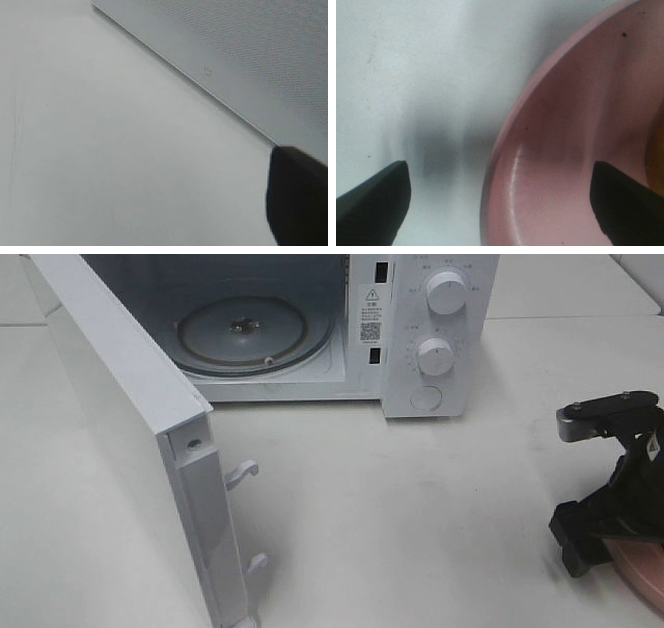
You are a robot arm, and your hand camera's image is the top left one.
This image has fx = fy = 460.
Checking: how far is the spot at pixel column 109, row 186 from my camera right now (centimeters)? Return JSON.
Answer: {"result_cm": 40}
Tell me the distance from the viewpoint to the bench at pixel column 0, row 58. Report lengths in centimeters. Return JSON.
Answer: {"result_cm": 48}
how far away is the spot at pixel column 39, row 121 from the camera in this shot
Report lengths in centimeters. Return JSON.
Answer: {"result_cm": 44}
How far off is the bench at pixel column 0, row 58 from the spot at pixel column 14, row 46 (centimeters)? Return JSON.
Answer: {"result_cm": 2}
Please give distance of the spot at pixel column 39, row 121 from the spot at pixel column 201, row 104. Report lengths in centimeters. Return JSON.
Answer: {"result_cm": 16}
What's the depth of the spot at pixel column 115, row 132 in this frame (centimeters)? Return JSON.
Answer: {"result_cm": 44}
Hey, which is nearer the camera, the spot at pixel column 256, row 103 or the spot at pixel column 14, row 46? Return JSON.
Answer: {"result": "spot at pixel column 256, row 103"}
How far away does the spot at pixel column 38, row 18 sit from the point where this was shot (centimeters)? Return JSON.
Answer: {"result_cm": 52}
